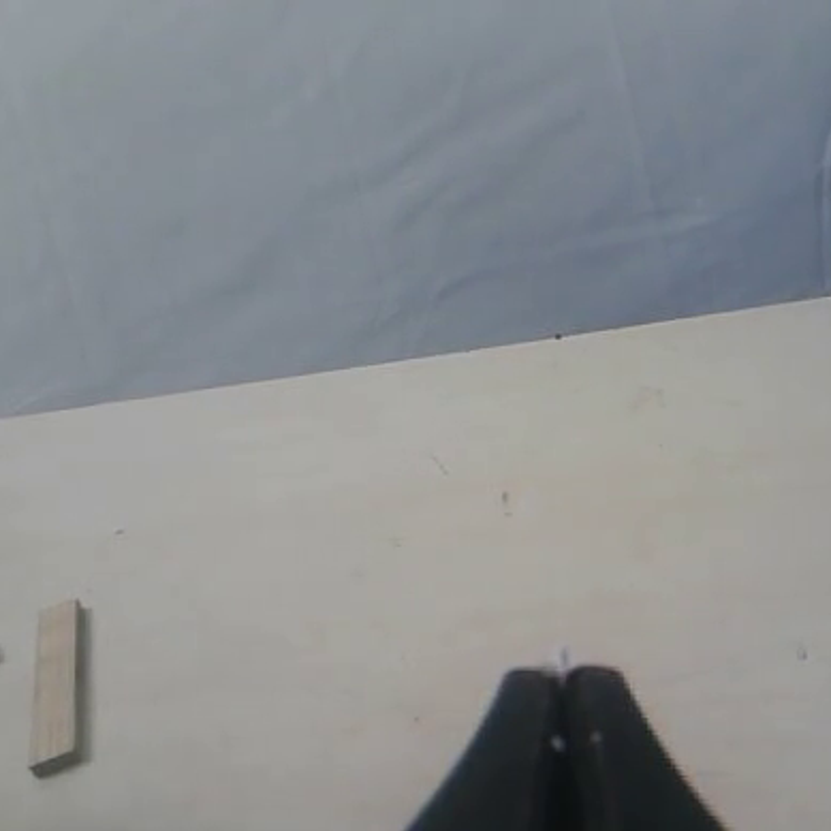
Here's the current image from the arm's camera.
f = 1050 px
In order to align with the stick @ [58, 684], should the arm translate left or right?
left
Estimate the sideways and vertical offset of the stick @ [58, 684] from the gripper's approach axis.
left by 219 millimeters, down by 178 millimeters
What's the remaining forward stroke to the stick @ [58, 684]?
302 millimeters
